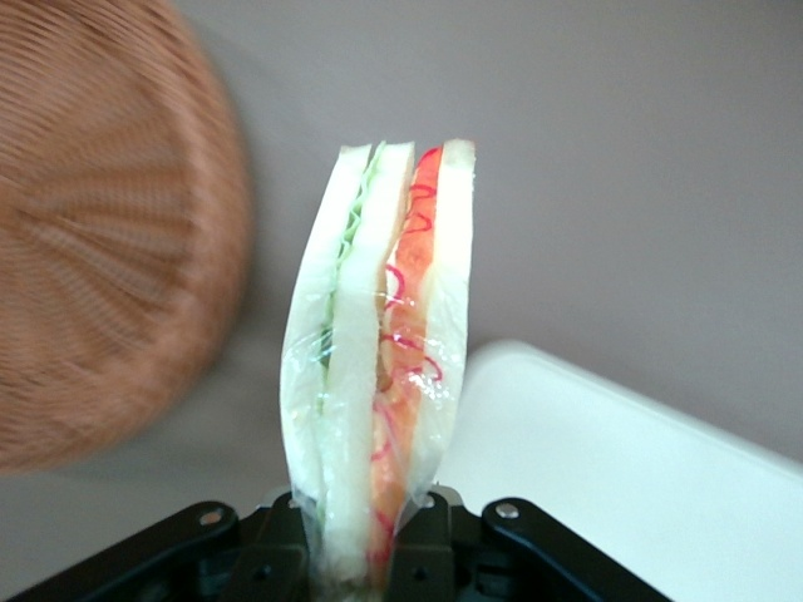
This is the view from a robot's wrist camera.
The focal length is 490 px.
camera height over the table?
The camera is 31.4 centimetres above the table.
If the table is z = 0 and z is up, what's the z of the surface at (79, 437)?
Measured up from the table, the surface at (79, 437) is at 5.4 centimetres.
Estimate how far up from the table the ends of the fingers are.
The tool tip's height over the table is 16.1 centimetres.
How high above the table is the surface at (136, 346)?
Measured up from the table, the surface at (136, 346) is at 1.5 centimetres.
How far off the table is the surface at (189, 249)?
The surface at (189, 249) is 1.5 centimetres above the table.
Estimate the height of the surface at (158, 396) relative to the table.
The surface at (158, 396) is 5.5 centimetres above the table.
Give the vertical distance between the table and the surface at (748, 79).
Measured up from the table, the surface at (748, 79) is at 0.0 centimetres.
